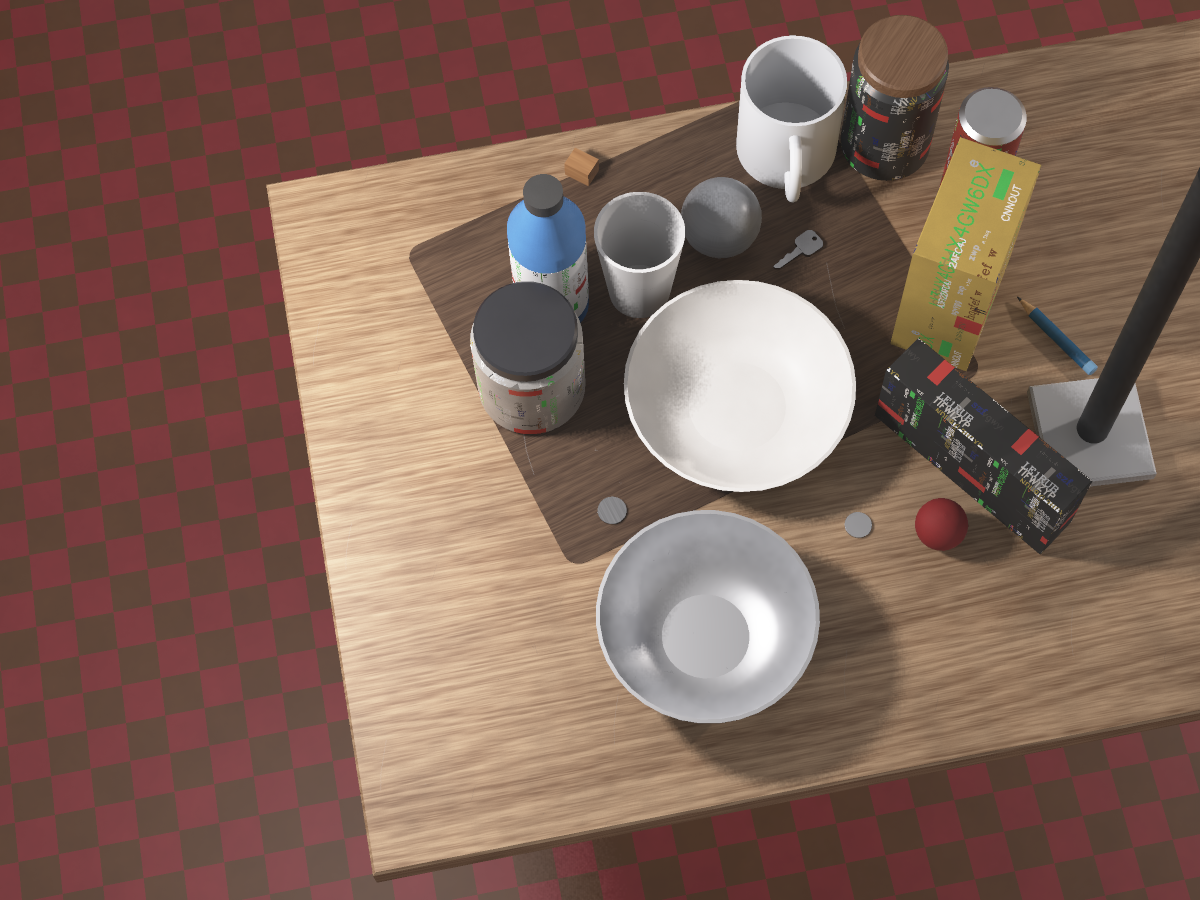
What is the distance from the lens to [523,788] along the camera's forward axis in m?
1.627

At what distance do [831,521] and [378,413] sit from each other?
0.376 meters

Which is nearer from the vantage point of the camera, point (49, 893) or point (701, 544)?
point (701, 544)

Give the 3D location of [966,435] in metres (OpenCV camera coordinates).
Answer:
(0.278, -0.011, 1.633)

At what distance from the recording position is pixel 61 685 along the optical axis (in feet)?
8.026

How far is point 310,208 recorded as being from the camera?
5.974 feet

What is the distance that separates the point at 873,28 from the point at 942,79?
0.224 feet

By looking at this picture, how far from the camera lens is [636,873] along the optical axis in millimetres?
2353

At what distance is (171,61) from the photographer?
2762 mm

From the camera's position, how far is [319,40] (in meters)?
2.770

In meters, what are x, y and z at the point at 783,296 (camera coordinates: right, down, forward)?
(0.148, -0.124, 1.731)

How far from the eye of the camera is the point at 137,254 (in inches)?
104.56

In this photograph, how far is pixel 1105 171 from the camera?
1.821 m

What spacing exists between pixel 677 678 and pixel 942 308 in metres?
0.353

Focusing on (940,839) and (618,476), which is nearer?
(618,476)

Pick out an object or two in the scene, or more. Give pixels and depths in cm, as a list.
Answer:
- jar (894,97): 170.2 cm
- bowl (707,616): 167.2 cm

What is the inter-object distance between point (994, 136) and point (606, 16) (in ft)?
3.863

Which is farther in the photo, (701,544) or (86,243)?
(86,243)
